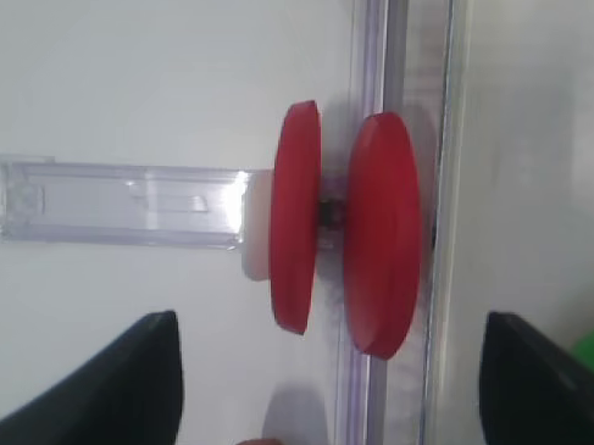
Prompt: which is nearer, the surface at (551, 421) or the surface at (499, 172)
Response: the surface at (551, 421)

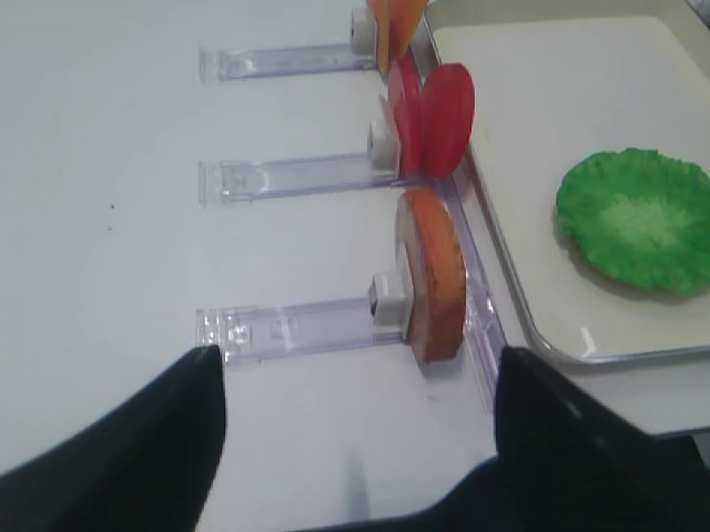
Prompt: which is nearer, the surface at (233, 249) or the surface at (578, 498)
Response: the surface at (578, 498)

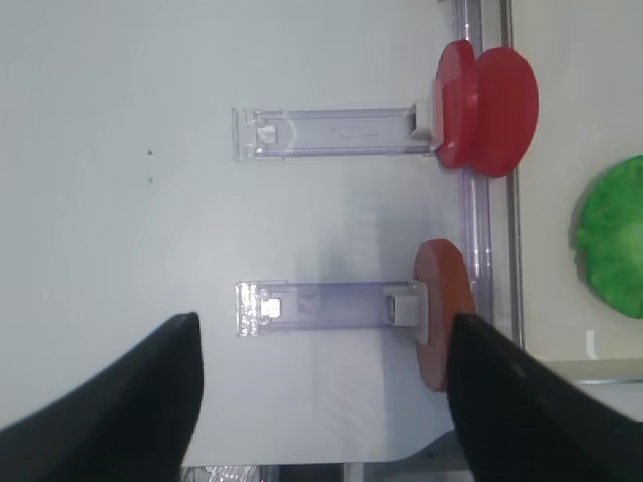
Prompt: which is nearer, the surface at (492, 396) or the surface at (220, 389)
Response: the surface at (492, 396)

